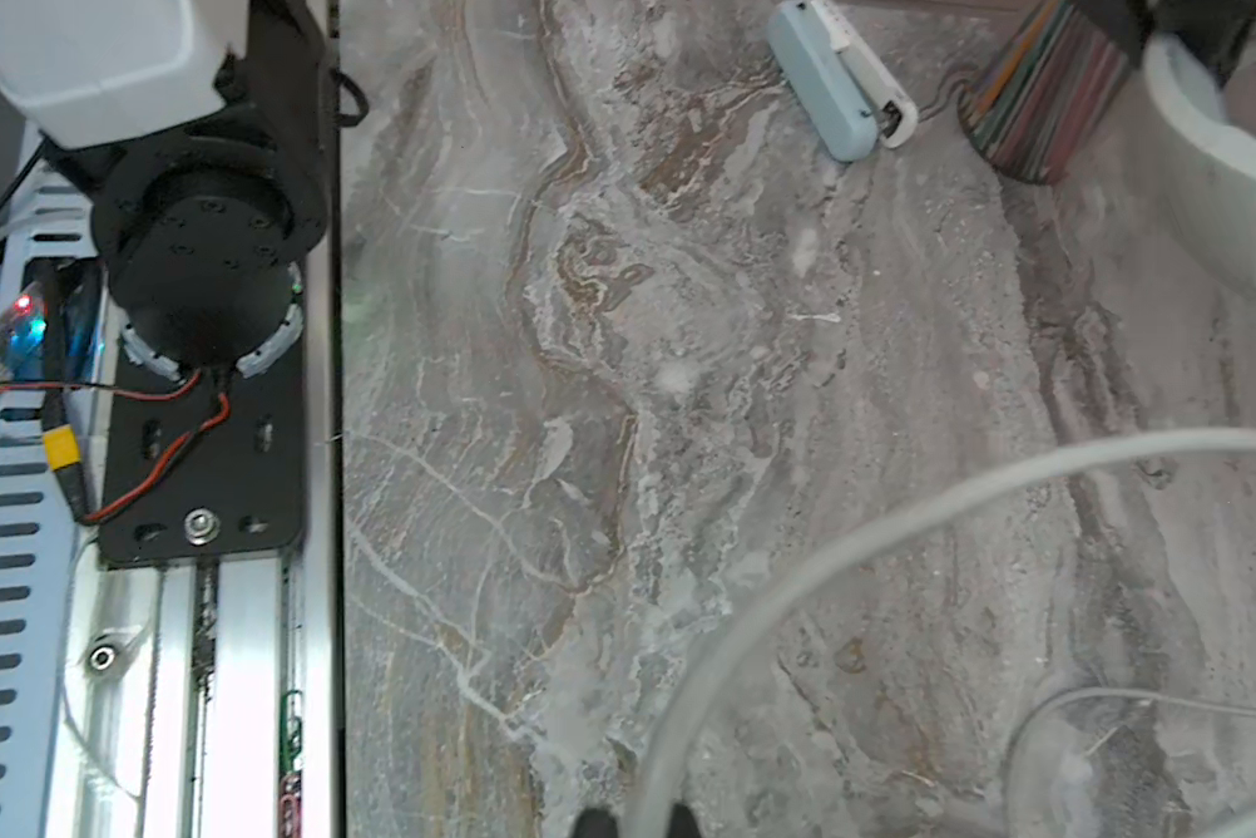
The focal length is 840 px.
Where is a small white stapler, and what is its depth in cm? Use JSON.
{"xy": [858, 107], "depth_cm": 47.7}
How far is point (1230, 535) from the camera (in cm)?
44.2
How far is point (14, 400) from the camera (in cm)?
32.5
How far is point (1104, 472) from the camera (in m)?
0.441
